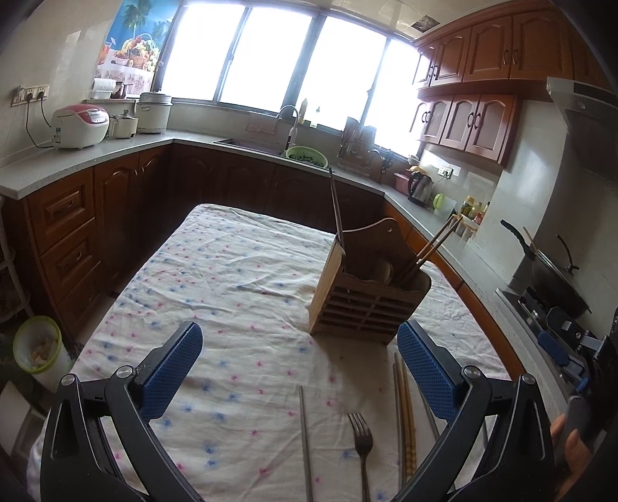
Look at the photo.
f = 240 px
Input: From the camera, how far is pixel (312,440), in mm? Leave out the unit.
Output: 198
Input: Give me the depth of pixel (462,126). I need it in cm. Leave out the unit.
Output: 104.2
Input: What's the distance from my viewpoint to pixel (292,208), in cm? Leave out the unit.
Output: 149.2
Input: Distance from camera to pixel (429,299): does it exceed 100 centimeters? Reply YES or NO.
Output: NO
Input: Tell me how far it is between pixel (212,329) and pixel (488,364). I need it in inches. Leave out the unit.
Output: 21.7
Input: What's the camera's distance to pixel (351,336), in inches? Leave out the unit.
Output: 13.7
